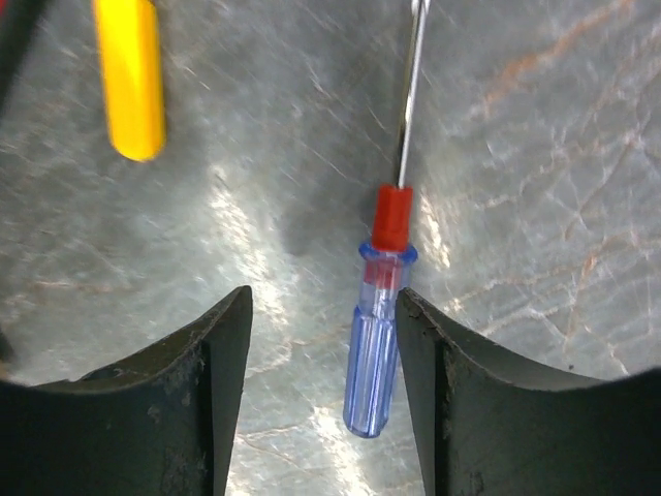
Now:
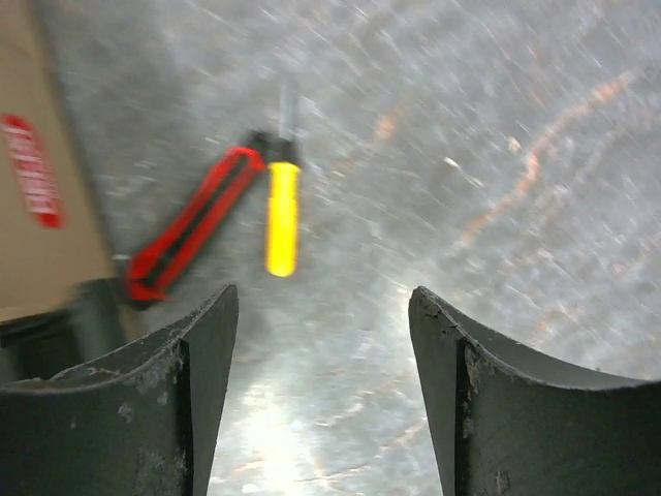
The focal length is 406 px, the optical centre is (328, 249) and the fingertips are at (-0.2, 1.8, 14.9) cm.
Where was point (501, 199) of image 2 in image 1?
[580, 20]
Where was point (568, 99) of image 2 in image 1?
out of view
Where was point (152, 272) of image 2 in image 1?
out of view
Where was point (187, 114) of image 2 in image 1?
out of view
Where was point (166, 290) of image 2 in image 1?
out of view
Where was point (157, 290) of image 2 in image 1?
out of view
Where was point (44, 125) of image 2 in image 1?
out of view
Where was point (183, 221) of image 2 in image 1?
out of view
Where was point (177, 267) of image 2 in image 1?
out of view
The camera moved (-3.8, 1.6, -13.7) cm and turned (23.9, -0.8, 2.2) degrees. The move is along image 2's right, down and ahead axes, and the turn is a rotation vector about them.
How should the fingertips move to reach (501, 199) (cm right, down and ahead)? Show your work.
Same point in image 1: (580, 20)
Lens distortion: small
Corrected for the turn = (580, 20) rotated by (-23.9, 0.8, -2.2) degrees = (550, 201)
Shift in x = 550 - 501 = 49 px
Pixels from centre = 550 - 328 = 222 px
Depth = (focal length × move right - pixels from centre × move ahead) / shift = (406 × (-3.8) - 222 × (-13.7)) / 49 = (-1542.8 - (-3041.4)) / 49 = 1498.6 / 49 = 30.6 cm
Right of the camera = (x - centre x) × depth / focal length = (501 - 328) × 30.6 / 406 = 13.0 cm
Down from the camera = (y - centre y) × depth / focal length = (199 - 249) × 30.6 / 406 = -3.8 cm
Offset = (right, down, depth) - fingertips = (13.0, -3.8, 30.6) - (-0.2, 1.8, 14.9) = (13.2, -5.6, 15.7) cm
Would the fingertips close on that exact spot? no
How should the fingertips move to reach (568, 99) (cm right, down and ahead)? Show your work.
Same point in image 1: out of view, so can't triangulate
Depth by eye ≈ 29.9 cm
Right of the camera ≈ 17.9 cm
Down from the camera ≈ -11.2 cm
Offset = (right, down, depth) - fingertips = (17.9, -11.2, 29.9) - (-0.2, 1.8, 14.9) = (18.1, -13.0, 15.0) cm
Would the fingertips close on that exact spot? no
